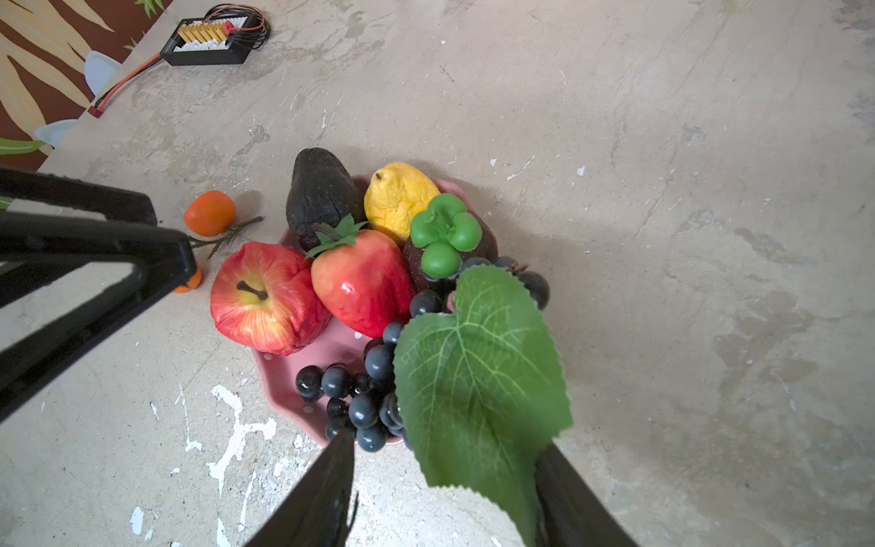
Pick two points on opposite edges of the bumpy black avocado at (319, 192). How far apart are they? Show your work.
True size: about 5.0 cm
Edges: (286, 210), (350, 177)
Size in pixels = sqrt((350 - 286)^2 + (210 - 177)^2) = 72 px
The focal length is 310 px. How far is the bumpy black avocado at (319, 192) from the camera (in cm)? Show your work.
Distance from the camera = focal length * true size / size in pixels = 310 * 5.0 / 72 = 21.5 cm
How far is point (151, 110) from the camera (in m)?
0.418
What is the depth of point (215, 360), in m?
0.263
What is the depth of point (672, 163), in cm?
23.3
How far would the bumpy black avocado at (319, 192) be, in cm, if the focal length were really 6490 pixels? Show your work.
Distance from the camera = focal length * true size / size in pixels = 6490 * 5.0 / 72 = 450.7 cm
